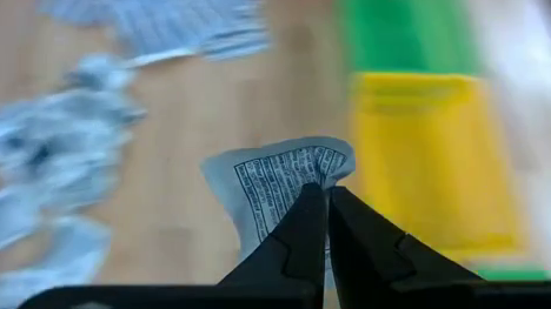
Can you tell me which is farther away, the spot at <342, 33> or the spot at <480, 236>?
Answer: the spot at <342, 33>
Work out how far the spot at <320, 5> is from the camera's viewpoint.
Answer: 40.7 centimetres
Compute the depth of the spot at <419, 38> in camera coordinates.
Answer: 40.3 centimetres
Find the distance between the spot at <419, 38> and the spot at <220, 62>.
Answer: 21.5 centimetres
